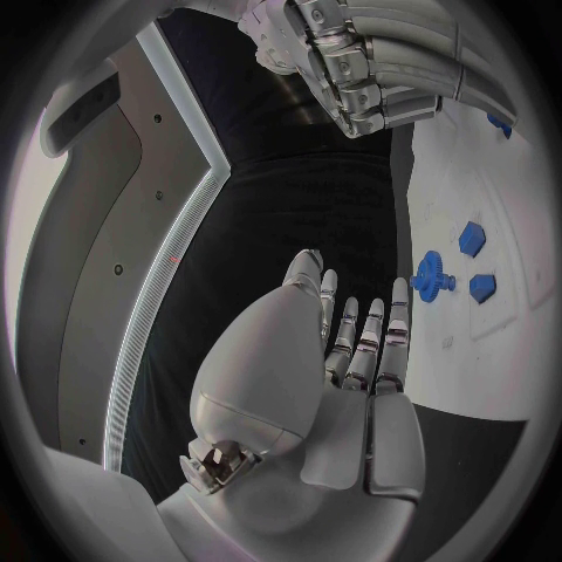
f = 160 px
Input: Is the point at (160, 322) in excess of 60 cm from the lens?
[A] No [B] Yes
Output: [B] Yes
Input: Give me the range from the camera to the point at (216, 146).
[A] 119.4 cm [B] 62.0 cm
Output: [A] 119.4 cm
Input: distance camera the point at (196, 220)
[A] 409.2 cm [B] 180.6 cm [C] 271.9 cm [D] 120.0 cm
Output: [D] 120.0 cm
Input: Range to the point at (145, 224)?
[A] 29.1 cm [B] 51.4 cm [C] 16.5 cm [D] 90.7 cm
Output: [D] 90.7 cm
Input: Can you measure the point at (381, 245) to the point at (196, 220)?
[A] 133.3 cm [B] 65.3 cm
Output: [A] 133.3 cm
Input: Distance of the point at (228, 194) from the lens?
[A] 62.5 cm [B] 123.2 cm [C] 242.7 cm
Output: [B] 123.2 cm
